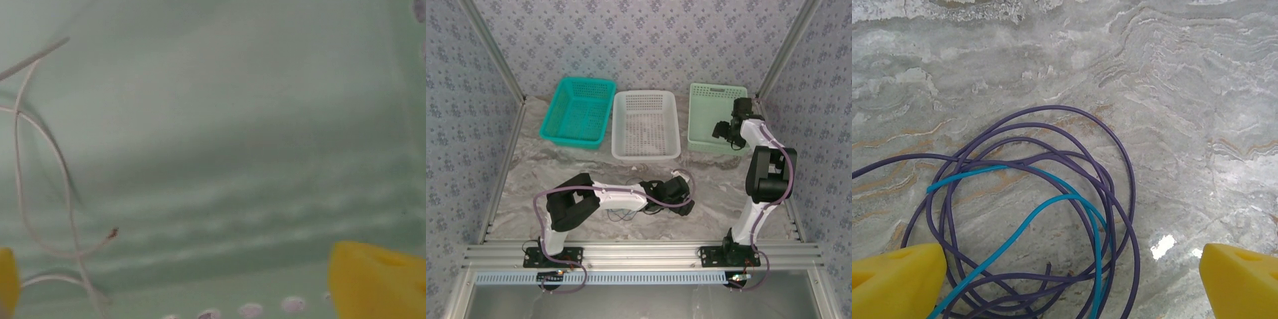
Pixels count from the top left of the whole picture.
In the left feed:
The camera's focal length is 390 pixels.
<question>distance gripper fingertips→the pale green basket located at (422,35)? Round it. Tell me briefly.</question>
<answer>Measured from the fingertips, the pale green basket located at (422,35) is 0.11 m away.</answer>
